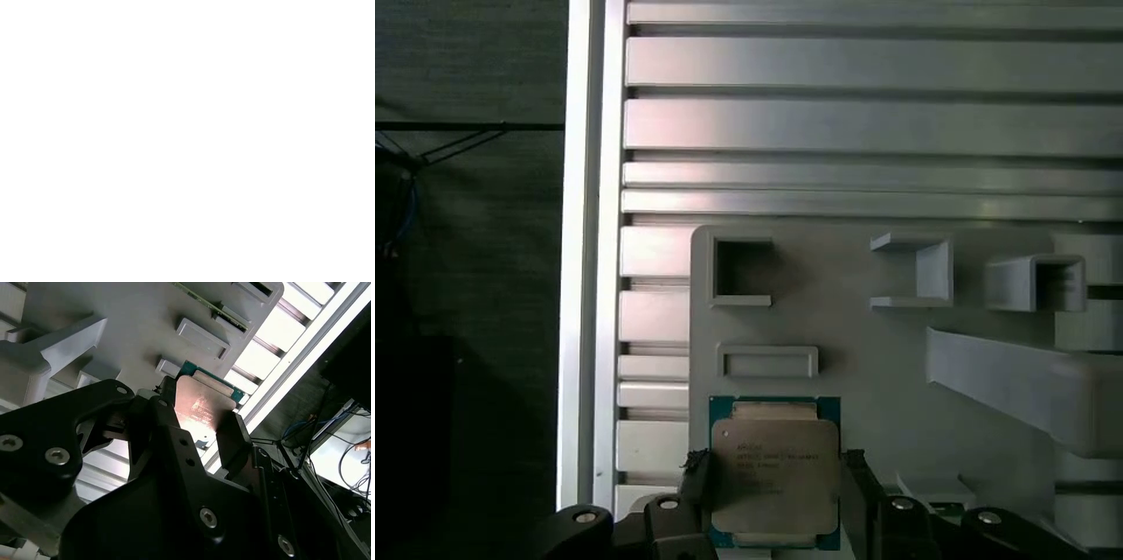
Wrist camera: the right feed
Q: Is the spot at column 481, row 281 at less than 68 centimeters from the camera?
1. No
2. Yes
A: 1.
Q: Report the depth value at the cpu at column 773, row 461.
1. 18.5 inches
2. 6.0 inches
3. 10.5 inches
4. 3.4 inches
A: 2.
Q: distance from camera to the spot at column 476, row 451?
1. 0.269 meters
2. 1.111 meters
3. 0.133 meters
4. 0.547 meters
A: 2.
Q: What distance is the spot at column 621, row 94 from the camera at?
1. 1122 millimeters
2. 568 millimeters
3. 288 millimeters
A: 3.
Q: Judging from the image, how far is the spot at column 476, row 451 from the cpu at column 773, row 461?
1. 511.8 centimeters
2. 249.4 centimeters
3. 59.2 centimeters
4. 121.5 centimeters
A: 4.
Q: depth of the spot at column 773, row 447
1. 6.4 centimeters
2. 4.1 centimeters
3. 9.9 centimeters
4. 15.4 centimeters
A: 4.
